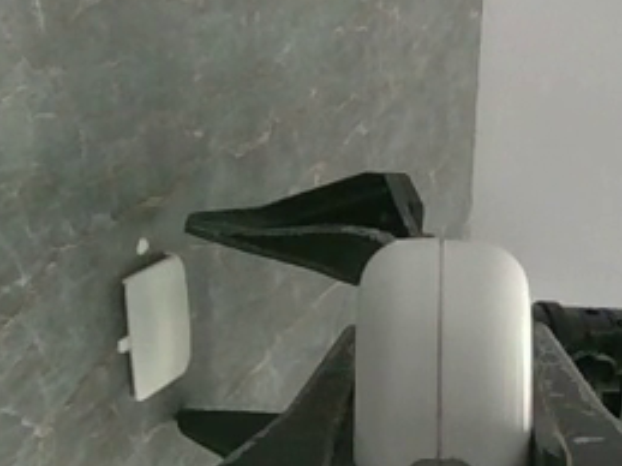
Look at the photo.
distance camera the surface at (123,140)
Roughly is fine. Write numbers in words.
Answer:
thirty-eight centimetres
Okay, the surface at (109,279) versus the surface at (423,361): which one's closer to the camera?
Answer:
the surface at (423,361)
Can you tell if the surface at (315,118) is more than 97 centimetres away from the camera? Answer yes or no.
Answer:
no
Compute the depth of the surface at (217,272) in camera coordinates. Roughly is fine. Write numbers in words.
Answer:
forty-five centimetres
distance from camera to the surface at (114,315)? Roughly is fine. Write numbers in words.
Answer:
thirty-nine centimetres
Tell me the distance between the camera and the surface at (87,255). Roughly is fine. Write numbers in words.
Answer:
thirty-seven centimetres
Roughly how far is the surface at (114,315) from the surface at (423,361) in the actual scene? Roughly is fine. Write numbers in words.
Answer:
thirty centimetres
